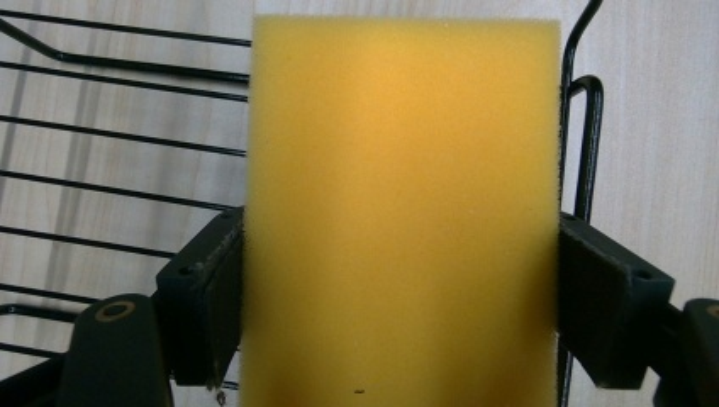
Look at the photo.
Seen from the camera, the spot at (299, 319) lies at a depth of 0.076 m.
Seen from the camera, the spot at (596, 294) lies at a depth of 0.072 m.
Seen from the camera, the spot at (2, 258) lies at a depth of 0.148 m.
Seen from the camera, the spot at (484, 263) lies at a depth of 0.076 m.
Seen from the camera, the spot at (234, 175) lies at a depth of 0.148 m.
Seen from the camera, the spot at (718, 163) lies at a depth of 0.148 m.
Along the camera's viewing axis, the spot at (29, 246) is 0.148 m out.
